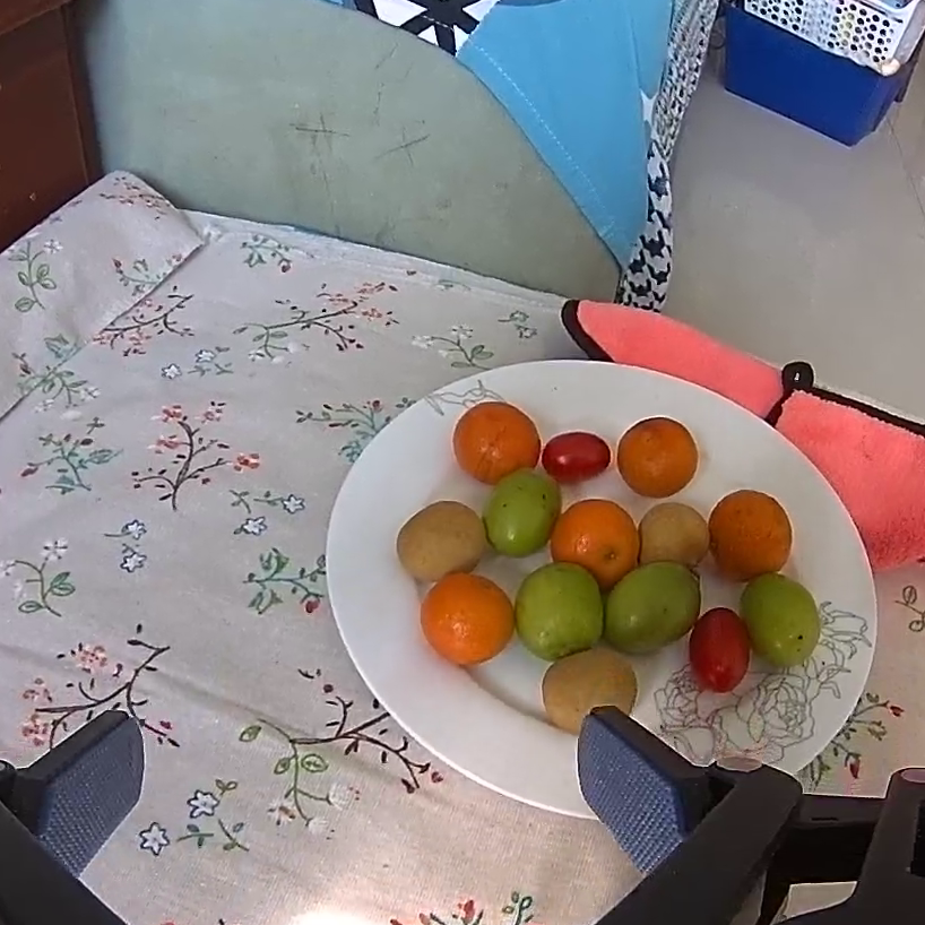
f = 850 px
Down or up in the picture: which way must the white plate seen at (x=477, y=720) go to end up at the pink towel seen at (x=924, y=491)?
Up.
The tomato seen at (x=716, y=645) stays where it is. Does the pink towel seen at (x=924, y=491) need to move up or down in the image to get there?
Down.
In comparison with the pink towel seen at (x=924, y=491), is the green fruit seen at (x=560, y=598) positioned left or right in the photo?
Left.
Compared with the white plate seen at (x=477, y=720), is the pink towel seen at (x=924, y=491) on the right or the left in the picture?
Right.
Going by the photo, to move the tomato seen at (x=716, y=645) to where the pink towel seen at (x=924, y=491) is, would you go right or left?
Right.
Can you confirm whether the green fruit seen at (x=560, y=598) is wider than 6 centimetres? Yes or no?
No.
